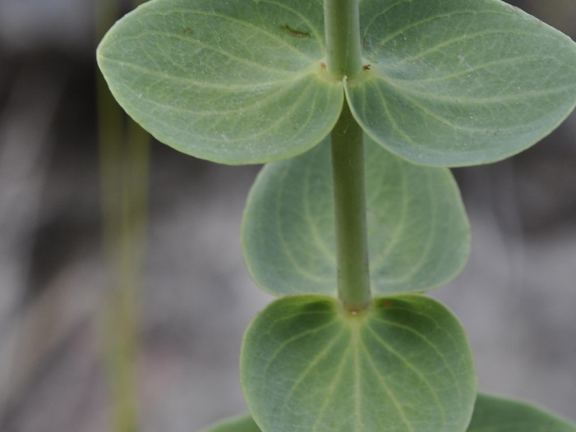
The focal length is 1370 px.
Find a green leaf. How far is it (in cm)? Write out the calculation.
Pixel: (227, 68)
Edge pixels: (98, 61), (340, 86)
Size in pixels = sqrt((340 - 98)^2 + (86 - 61)^2) = 243 px
Real size: about 2.5 cm
Distance = focal length * real size / size in pixels = 1370 * 2.5 / 243 = 14.1 cm
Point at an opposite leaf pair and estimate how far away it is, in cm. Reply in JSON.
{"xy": [291, 97], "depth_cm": 14.1}
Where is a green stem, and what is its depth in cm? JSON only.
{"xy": [348, 136], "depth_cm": 14.2}
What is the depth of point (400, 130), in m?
0.14
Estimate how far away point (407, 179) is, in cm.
17.5
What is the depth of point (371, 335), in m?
0.15
